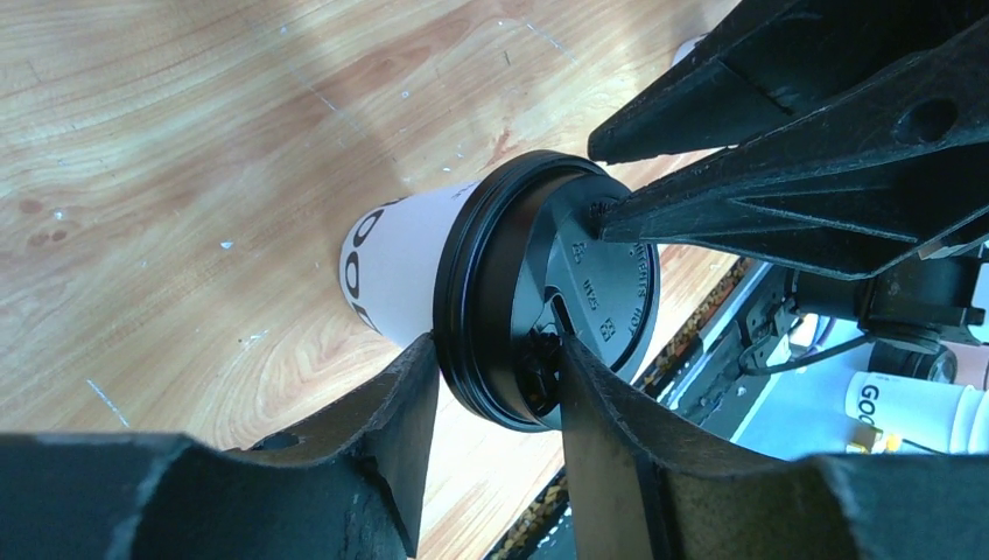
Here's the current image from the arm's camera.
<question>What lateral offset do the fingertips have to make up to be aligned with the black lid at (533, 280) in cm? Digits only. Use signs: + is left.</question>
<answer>-0.9</answer>
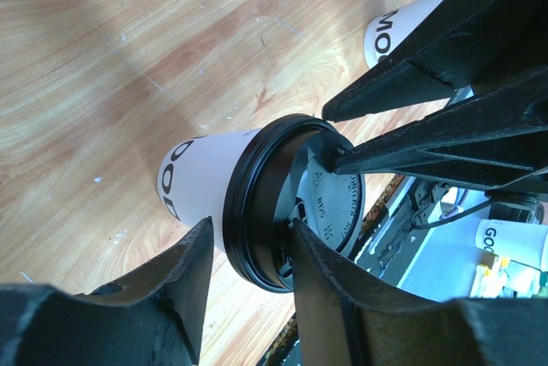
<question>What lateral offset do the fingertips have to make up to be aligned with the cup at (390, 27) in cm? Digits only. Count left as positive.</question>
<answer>-13.6</answer>
